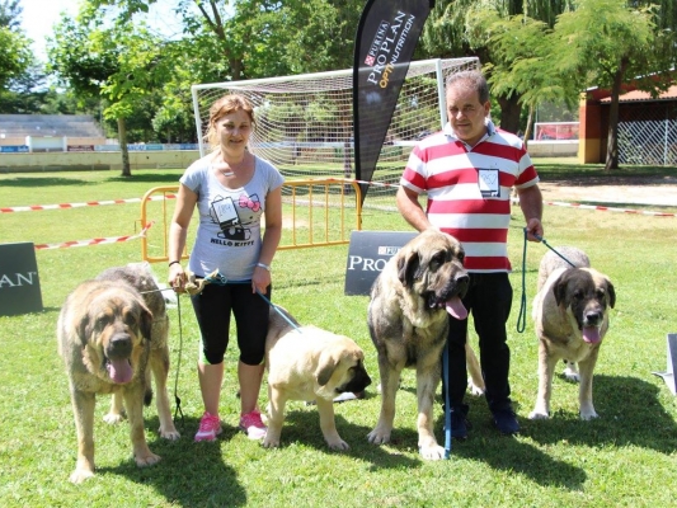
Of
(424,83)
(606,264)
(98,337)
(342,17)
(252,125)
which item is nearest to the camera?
(98,337)

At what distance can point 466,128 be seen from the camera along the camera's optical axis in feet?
12.8

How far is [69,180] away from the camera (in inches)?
1142

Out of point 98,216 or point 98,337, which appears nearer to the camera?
point 98,337

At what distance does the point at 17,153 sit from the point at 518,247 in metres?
32.8

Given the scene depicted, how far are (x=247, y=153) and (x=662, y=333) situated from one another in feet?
15.8

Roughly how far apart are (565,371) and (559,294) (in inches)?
51.1

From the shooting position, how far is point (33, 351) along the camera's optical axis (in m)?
6.00

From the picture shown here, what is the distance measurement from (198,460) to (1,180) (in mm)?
28137

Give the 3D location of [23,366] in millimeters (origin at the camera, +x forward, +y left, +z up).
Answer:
(5583, 2770, -988)

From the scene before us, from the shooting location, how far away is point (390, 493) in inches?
139

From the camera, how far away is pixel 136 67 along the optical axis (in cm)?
2879

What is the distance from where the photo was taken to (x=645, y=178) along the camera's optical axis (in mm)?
26014

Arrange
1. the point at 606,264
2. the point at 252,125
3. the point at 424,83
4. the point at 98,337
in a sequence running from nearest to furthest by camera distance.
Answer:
the point at 98,337 < the point at 252,125 < the point at 606,264 < the point at 424,83

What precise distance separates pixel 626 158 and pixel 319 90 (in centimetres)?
2810

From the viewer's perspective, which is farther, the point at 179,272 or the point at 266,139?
the point at 266,139

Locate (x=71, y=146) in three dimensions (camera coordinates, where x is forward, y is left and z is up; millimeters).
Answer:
(45946, 19288, 7762)

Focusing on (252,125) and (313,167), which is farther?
(313,167)

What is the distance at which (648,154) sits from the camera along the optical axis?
119 ft

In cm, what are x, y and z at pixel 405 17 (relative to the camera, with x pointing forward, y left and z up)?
(1226, -129, 454)

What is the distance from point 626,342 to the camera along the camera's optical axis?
6.25 m

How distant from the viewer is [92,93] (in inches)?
1250

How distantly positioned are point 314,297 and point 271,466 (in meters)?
4.22
